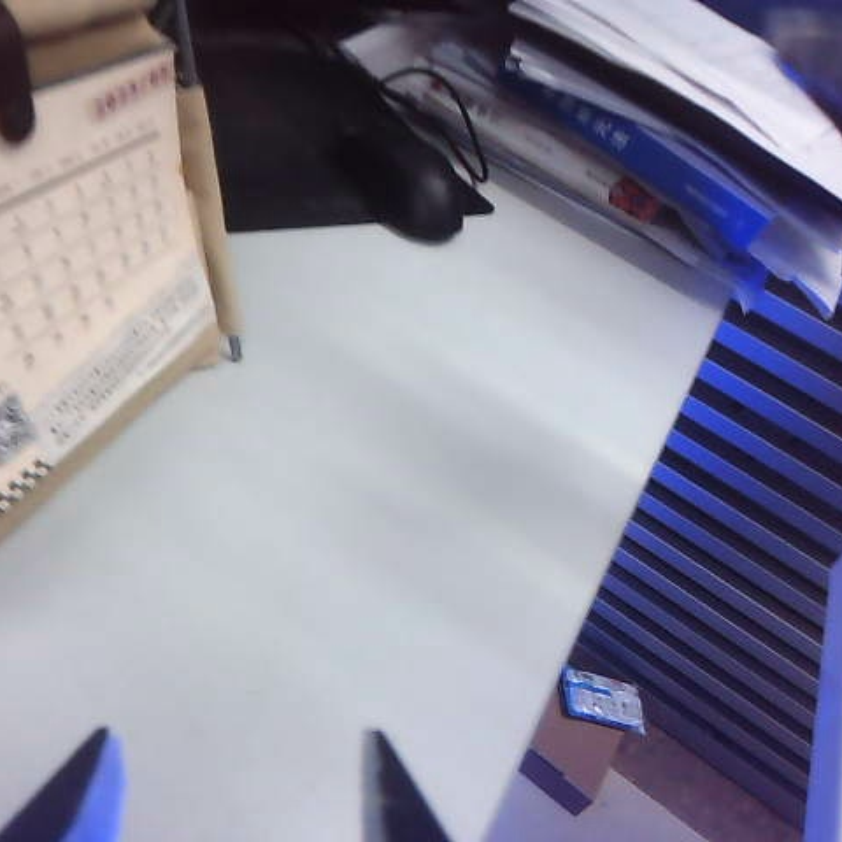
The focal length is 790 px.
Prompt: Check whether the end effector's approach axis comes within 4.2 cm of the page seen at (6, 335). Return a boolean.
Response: false

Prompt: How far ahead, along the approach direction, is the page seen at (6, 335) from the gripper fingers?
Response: 16.9 cm

